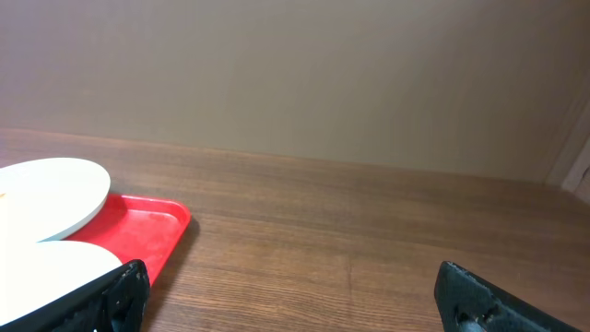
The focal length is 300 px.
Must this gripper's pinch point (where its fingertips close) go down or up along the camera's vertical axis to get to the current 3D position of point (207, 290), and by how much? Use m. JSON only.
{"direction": "down", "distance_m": 0.095}

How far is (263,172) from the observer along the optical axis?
22.09 inches

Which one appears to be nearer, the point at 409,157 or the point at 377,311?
the point at 377,311

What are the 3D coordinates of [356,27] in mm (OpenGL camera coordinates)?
(112, 242, -524)

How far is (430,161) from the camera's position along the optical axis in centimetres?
62.9

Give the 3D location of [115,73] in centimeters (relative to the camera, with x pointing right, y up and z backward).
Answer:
(-34.7, 18.0, -58.3)

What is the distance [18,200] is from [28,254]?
13.4 centimetres

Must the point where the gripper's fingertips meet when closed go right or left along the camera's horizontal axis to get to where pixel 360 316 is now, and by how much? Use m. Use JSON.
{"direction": "right", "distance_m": 0.069}

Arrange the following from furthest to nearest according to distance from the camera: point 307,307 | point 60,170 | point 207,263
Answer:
point 60,170, point 207,263, point 307,307

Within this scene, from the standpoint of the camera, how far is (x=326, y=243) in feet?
1.296

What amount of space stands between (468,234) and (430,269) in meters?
0.121

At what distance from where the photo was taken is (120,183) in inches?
18.96

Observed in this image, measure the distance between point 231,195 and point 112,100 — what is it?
1.154 ft

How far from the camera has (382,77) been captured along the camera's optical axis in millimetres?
559

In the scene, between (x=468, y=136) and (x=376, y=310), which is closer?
(x=376, y=310)

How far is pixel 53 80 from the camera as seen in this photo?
1.956 feet

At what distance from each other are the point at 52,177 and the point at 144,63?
0.868ft

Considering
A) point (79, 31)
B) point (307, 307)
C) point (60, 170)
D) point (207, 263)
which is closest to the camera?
point (307, 307)

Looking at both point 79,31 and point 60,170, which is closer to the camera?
point 60,170

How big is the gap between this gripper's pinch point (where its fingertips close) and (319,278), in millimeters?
264

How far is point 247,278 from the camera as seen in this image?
1.080 ft

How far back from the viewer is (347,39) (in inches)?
21.02

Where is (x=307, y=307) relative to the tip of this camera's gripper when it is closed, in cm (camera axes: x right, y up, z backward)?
(1.6, -11.0, -20.8)

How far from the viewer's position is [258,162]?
1.958ft

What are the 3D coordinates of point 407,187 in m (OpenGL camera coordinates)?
(0.215, -0.043, -0.560)

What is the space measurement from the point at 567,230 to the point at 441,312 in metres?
0.559

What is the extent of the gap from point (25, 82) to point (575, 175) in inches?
44.82
